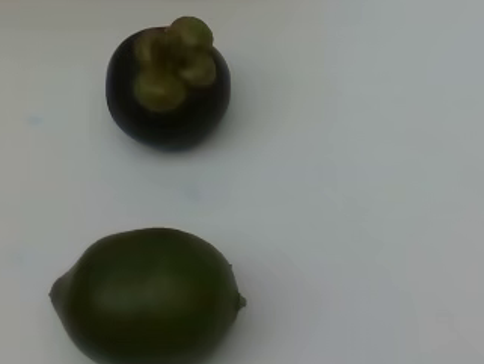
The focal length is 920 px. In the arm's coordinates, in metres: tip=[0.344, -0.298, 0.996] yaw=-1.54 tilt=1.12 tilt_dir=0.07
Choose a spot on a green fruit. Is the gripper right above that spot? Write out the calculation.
Green fruit: pixel (148, 298)
Spot straight below the gripper: below the picture
Offset right in the picture ≈ -0.039 m
Offset up in the picture ≈ 0.113 m
Picture right, in the arm's axes = (cos(yaw), sin(yaw)) = (cos(-1.54), sin(-1.54)) = (0.031, -1.000)
Picture up, in the arm's axes = (-sin(yaw), cos(yaw)) = (1.000, 0.031)
Move = offset right × picture right + offset up × picture up = -0.039 × (0.031, -1.000) + 0.113 × (1.000, 0.031) = (0.112, 0.043) m
Target = tip + move = (0.344, -0.298) + (0.112, 0.043) = (0.456, -0.255) m
Length of the move = √(0.112² + 0.043²) = 0.120 m
Lined up (within 0.02 m)? 0.120 ≥ 0.02, so no
